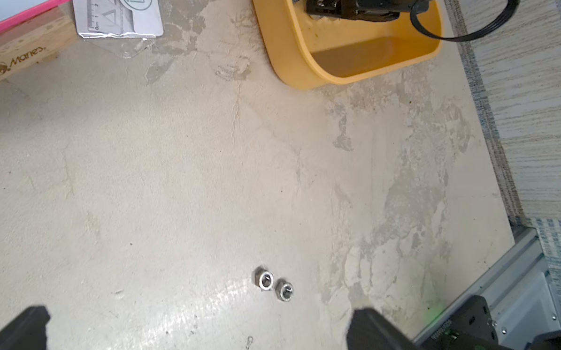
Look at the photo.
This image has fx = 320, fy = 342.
**Question:** Say whether the surface at (7, 12) sits closer to the lens than the surface at (329, 40) does.
**Answer:** Yes

**Question:** Depth estimate for the surface at (260, 177), please.
**Answer:** 33.7 centimetres

**Question:** I need to know: is the surface at (382, 195) over 66 centimetres from the camera?
**Answer:** No

**Question:** Is the surface at (243, 17) farther from the camera than the surface at (410, 74)?
**Answer:** No

**Question:** Tell me how far it is between the surface at (410, 74) and the surface at (260, 177).
**Answer:** 30.4 centimetres

**Question:** Along the viewing direction, how far away is the surface at (204, 122)?
**Answer:** 30.0 centimetres

